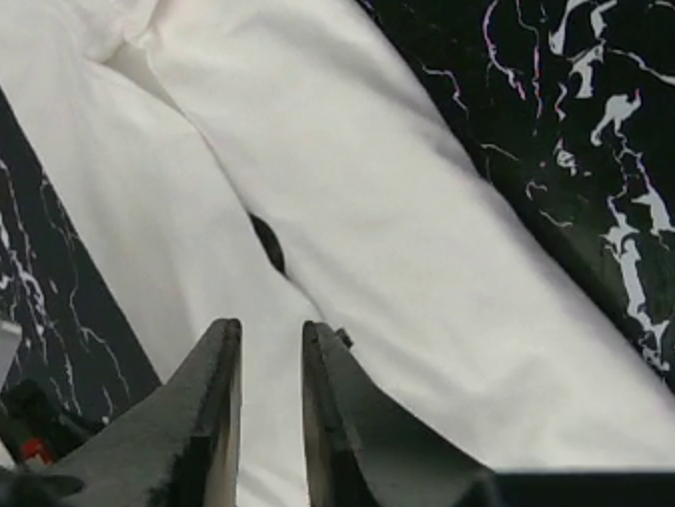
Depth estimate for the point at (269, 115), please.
38.1 cm.
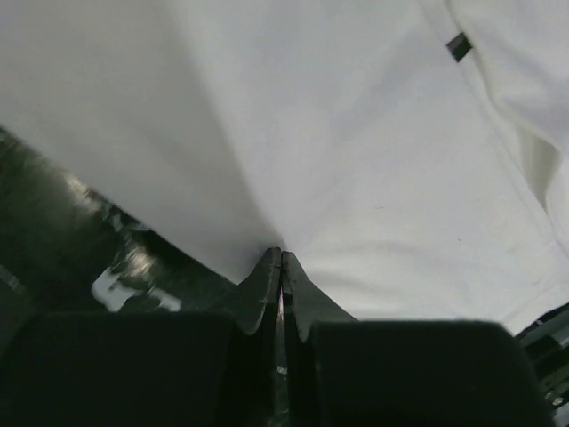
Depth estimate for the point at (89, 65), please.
10.0 cm.
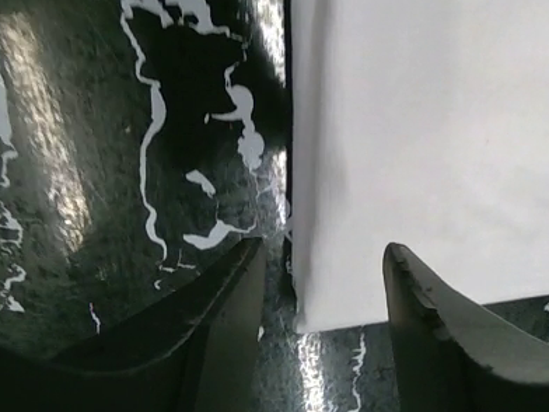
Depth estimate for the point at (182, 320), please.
9.1 cm.
